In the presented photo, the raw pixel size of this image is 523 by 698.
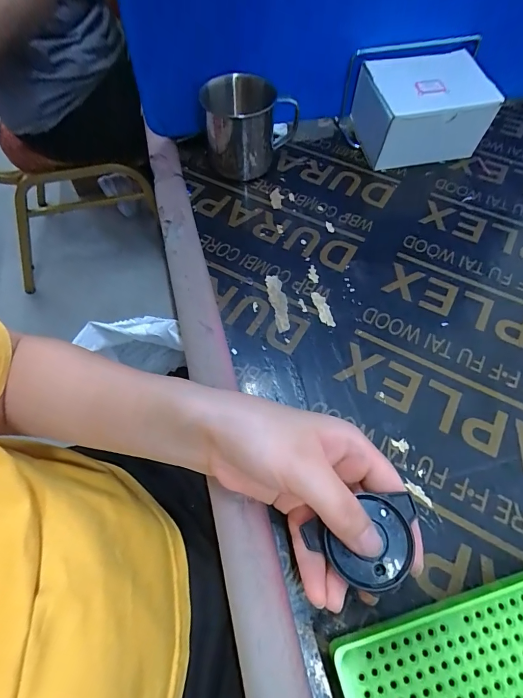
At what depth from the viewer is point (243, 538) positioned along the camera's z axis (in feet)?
0.729

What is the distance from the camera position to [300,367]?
291mm

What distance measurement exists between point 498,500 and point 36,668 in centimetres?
30.1

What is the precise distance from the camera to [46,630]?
23.3 centimetres

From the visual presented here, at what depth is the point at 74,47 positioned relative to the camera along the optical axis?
74.0cm

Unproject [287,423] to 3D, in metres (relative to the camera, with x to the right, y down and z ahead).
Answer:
(0.014, 0.039, 0.197)

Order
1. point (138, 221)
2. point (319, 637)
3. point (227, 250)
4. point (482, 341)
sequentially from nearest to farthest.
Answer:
point (319, 637)
point (482, 341)
point (227, 250)
point (138, 221)

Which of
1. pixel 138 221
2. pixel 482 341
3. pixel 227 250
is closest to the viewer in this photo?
pixel 482 341

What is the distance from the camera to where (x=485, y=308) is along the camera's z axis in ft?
1.030

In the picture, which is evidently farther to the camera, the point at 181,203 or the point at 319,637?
the point at 181,203

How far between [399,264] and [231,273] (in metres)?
0.152

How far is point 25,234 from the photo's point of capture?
3.412 feet

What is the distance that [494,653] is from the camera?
0.193 meters

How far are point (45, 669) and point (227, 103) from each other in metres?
0.469

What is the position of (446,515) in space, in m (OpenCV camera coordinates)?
(0.117, 0.105, 0.237)

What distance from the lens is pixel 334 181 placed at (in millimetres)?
404

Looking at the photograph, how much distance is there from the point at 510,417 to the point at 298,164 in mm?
328

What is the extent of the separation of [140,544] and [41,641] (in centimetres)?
9.1

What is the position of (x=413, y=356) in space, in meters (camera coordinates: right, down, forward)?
(0.119, 0.006, 0.294)

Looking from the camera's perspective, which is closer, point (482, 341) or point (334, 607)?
point (334, 607)

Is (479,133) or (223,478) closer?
(223,478)

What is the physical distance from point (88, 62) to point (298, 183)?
67.1 cm

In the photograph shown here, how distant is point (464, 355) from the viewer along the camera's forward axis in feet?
0.967
